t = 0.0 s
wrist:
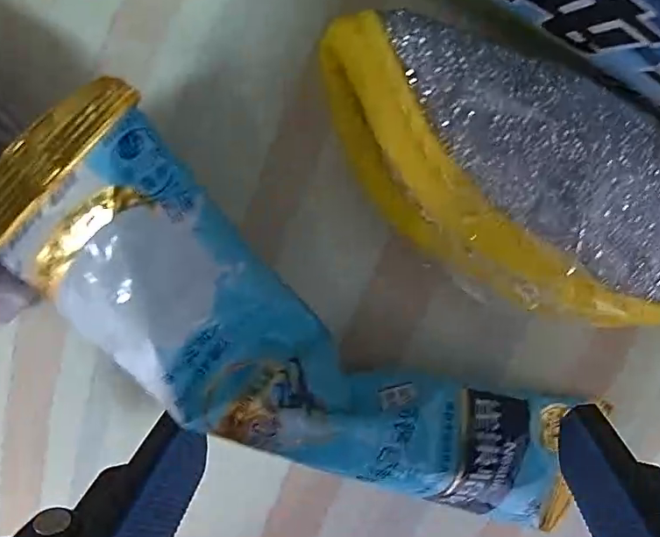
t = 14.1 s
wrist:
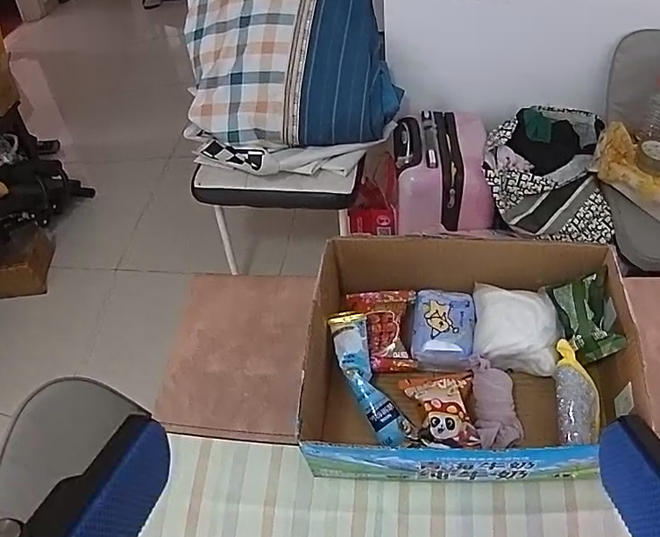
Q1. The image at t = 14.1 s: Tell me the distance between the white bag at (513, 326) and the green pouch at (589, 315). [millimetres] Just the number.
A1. 87

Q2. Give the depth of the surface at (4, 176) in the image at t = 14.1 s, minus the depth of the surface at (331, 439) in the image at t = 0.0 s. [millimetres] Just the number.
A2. 1668

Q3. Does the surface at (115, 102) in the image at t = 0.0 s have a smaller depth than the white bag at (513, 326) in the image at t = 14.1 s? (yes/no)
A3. yes

